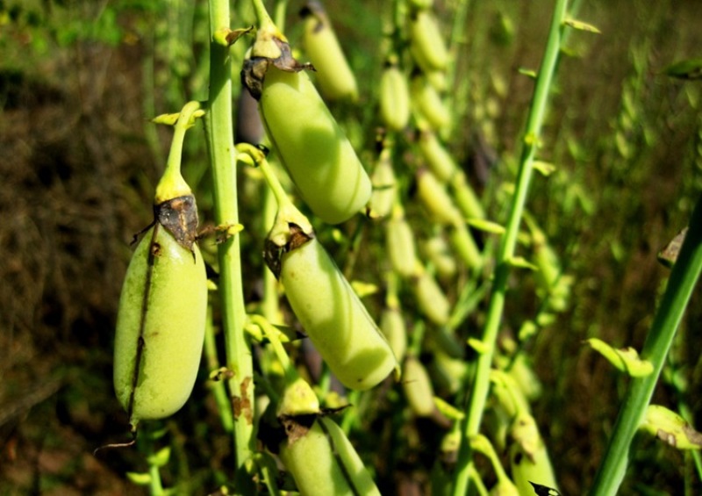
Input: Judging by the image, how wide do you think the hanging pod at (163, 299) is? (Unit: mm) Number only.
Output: 14
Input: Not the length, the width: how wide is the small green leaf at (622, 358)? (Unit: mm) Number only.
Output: 4
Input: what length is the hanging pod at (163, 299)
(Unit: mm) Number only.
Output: 54
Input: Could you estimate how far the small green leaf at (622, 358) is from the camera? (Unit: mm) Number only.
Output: 165
